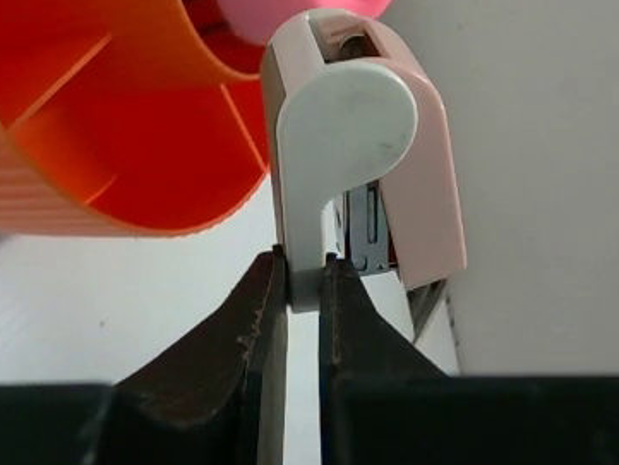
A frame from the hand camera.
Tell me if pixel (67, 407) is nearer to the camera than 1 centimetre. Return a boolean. False
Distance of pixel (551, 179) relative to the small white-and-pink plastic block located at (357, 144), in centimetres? 51.2
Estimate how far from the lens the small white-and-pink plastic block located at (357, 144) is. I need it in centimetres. 12.2
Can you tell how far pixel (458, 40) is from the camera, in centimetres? 56.3
